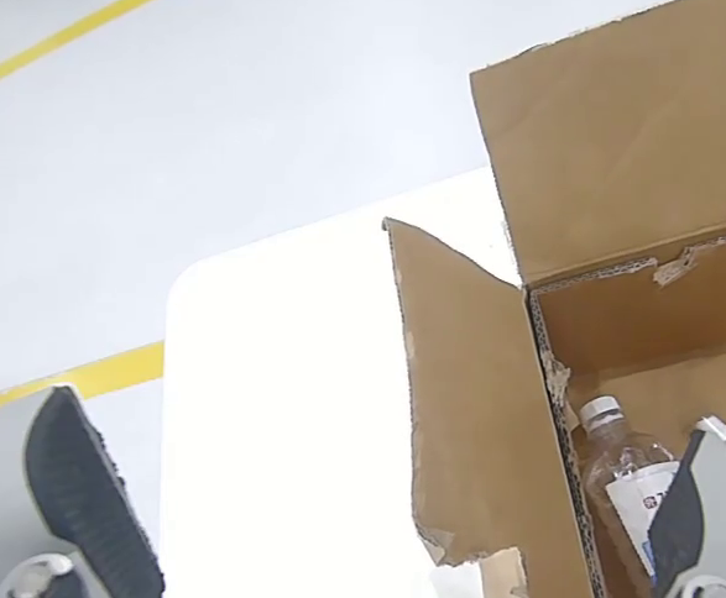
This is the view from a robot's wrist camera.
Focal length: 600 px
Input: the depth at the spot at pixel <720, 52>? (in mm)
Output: 308 mm.
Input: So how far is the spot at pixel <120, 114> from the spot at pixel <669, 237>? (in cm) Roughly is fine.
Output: 198 cm.
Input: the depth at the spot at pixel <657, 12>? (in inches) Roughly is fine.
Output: 12 in.
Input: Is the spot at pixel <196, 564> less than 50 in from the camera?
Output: Yes.
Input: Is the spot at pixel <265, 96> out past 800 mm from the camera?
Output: Yes.
